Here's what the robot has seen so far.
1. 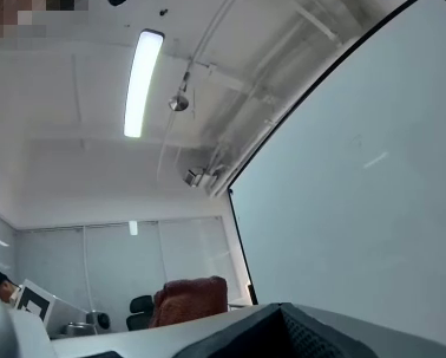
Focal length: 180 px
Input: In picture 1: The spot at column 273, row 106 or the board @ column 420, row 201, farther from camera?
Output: The spot at column 273, row 106
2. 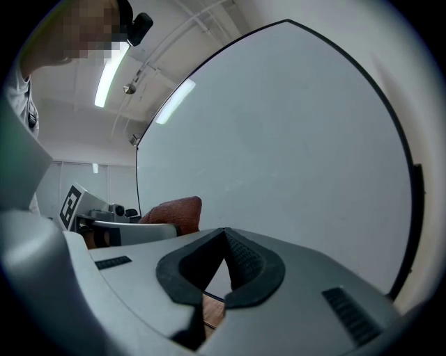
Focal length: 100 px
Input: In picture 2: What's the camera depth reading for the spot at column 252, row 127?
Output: 0.7 ft
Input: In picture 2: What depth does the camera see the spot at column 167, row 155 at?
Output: 1.3 ft
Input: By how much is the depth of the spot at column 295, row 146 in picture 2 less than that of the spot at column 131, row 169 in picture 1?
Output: 9.7 ft
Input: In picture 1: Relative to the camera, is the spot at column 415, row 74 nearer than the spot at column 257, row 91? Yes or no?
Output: Yes
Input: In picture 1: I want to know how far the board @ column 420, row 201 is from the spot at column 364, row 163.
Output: 0.5 ft
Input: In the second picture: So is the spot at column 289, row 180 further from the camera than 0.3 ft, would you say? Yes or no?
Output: Yes
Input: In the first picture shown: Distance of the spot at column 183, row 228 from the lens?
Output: 9.6 ft
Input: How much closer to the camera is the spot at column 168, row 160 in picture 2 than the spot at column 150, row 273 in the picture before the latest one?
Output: 6.7 ft
